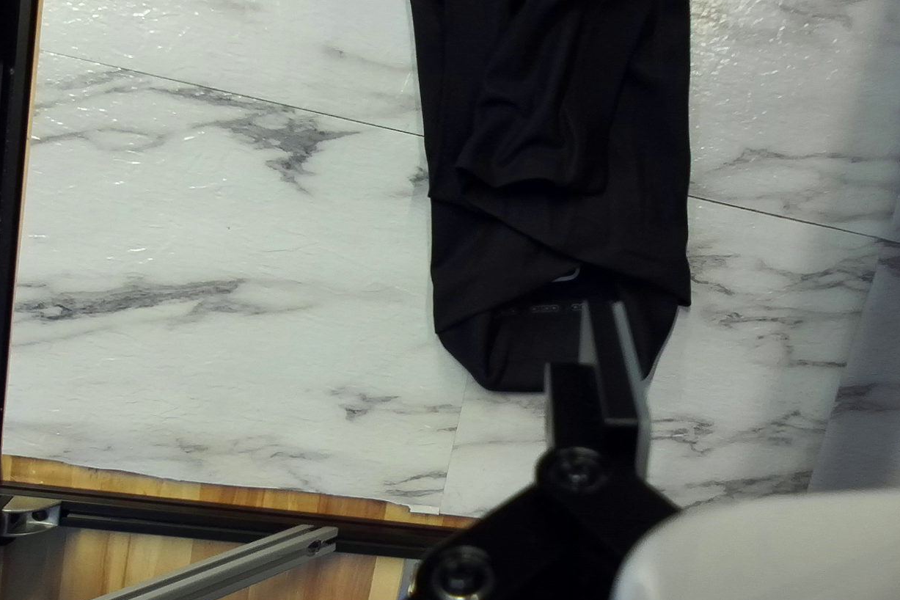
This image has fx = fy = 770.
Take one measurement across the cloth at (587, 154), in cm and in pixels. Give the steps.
Actual size ≈ 18.6 cm
Edge pixels: (427, 154), (688, 154)
Apparent size = 688 − 427 = 261 px
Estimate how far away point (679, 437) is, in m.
0.622
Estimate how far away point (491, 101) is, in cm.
50.8
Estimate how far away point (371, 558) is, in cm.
60.2
